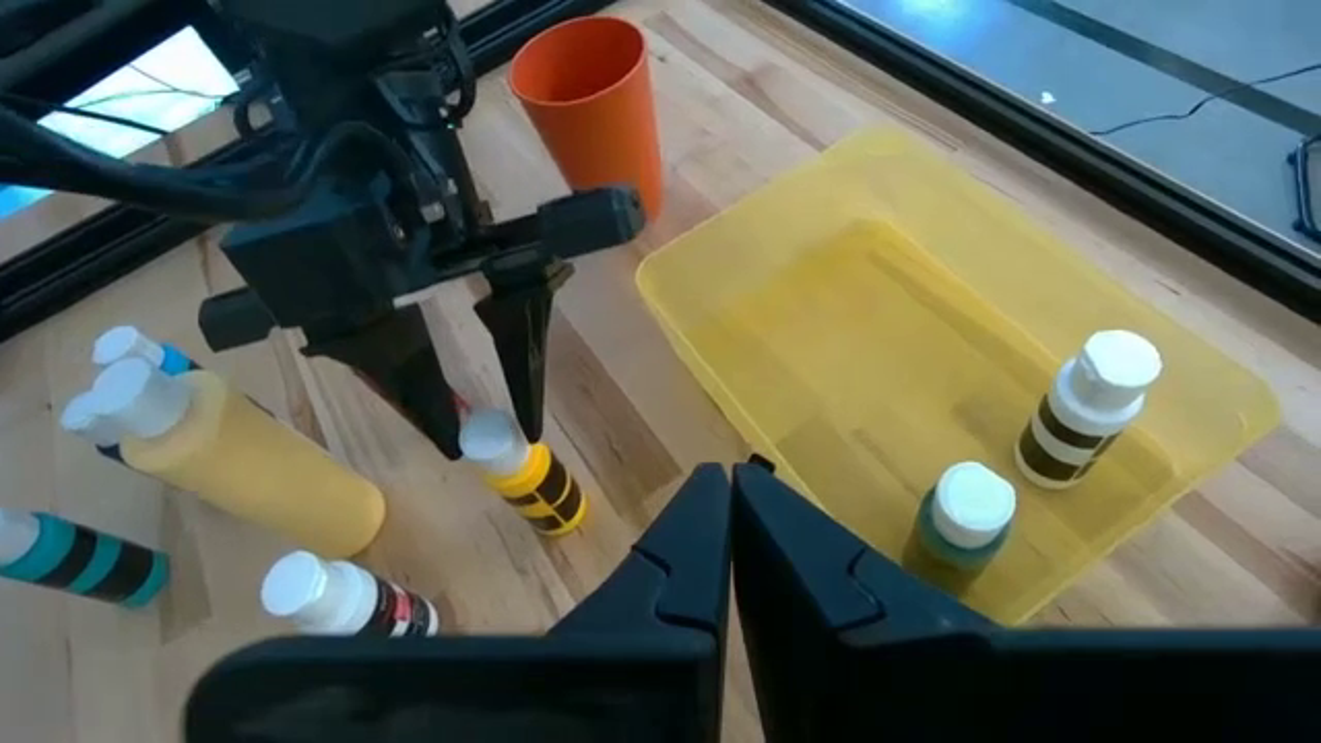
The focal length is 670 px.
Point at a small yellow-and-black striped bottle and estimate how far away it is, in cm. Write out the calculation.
Position in the image: (529, 477)
Edge pixels: (500, 493), (546, 447)
Size in pixels = √((546 - 500)² + (493 - 447)²) = 65 px
True size ≈ 3.1 cm
Distance = focal length × true size / size in pixels = 670 × 3.1 / 65 = 32.0 cm
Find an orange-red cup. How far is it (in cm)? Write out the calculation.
Position in the image: (581, 79)
Edge pixels: (538, 130), (652, 113)
Size in pixels = √((652 - 538)² + (130 - 113)²) = 115 px
True size ≈ 7.0 cm
Distance = focal length × true size / size in pixels = 670 × 7.0 / 115 = 40.8 cm
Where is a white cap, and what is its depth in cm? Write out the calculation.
Position in the image: (975, 494)
Edge pixels: (947, 540), (992, 473)
Size in pixels = √((992 - 947)² + (540 - 473)²) = 81 px
True size ≈ 3.0 cm
Distance = focal length × true size / size in pixels = 670 × 3.0 / 81 = 24.8 cm
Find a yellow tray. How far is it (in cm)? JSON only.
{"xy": [874, 308], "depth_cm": 41.4}
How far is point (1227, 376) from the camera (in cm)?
29.1
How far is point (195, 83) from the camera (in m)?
0.726
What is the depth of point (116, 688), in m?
0.374
